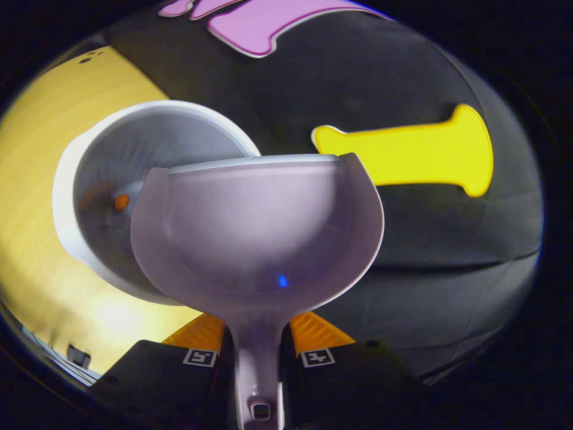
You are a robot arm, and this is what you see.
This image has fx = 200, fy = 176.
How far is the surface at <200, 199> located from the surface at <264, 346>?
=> 6 in.
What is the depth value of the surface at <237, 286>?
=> 6 in.
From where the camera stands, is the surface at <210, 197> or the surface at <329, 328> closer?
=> The surface at <329, 328>.
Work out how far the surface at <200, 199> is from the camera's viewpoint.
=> 6 in.
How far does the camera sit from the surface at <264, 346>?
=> 3 in.
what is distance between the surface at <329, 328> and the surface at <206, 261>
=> 4 in.
